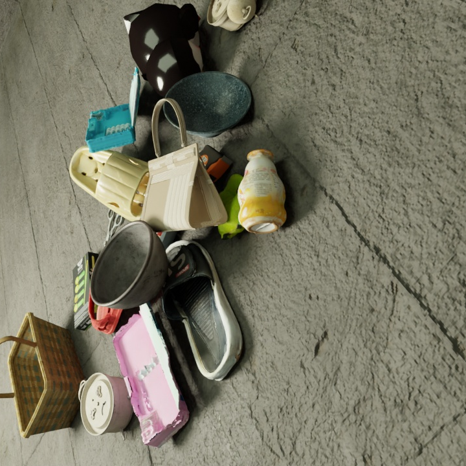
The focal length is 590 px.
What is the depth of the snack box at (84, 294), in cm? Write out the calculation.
Edge pixels: (87, 252), (79, 330)
Real size: about 16.8 cm
Size in pixels = sqrt((87 - 79)^2 + (330 - 252)^2) = 78 px
Depth = focal length * real size / size in pixels = 590 * 16.8 / 78 = 127.1 cm
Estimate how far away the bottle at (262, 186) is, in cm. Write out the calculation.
Edge pixels: (258, 149), (263, 234)
Real size: about 11.3 cm
Size in pixels = sqrt((263 - 258)^2 + (234 - 149)^2) = 85 px
Depth = focal length * real size / size in pixels = 590 * 11.3 / 85 = 78.4 cm
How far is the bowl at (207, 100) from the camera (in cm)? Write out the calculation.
Edge pixels: (164, 104), (251, 104)
Real size: about 13.8 cm
Size in pixels = 251 - 164 = 87 px
Depth = focal length * real size / size in pixels = 590 * 13.8 / 87 = 93.6 cm
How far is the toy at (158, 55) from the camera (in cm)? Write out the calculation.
Edge pixels: (163, 4), (163, 96)
Real size: about 16.3 cm
Size in pixels = 96 - 4 = 92 px
Depth = focal length * real size / size in pixels = 590 * 16.3 / 92 = 104.5 cm
